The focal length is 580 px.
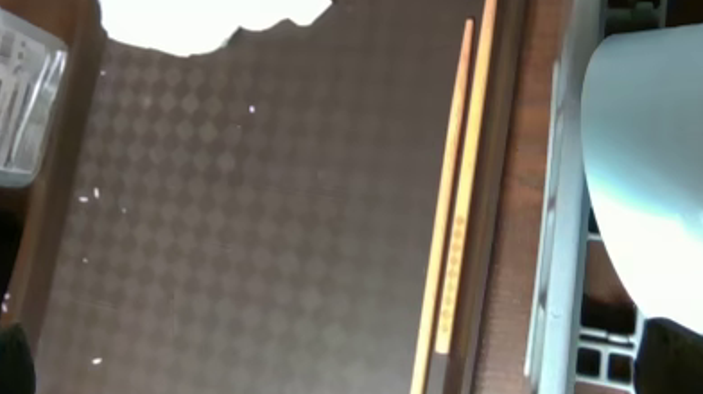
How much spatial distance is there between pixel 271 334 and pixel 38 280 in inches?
7.12

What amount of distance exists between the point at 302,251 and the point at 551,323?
0.553 feet

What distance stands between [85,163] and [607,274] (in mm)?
336

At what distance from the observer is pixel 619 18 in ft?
0.950

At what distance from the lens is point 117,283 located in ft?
1.254

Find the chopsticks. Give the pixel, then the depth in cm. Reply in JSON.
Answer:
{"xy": [463, 179], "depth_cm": 31.6}

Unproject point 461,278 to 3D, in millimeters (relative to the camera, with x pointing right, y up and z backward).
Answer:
(58, -43, -312)

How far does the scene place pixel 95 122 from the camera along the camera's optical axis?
40.3 cm

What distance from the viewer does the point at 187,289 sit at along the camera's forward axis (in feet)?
1.198

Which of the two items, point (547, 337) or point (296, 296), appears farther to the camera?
point (296, 296)

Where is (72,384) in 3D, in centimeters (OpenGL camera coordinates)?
(-18.3, -12.2, -38.4)

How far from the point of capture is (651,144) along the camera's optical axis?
7.16 inches

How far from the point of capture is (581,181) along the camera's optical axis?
0.209 meters

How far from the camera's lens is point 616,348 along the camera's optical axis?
0.096 meters

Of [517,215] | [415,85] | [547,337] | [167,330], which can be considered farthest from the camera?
[167,330]

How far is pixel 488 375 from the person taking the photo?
0.998 ft

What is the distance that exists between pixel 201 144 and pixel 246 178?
4.1 centimetres

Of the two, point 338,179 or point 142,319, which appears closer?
point 338,179
